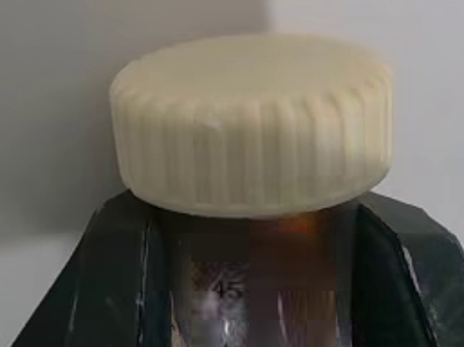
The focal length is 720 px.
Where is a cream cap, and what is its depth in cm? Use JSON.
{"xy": [250, 121], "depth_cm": 7.2}
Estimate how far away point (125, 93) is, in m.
0.08
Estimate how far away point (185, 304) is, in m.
0.09
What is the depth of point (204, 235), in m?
0.08
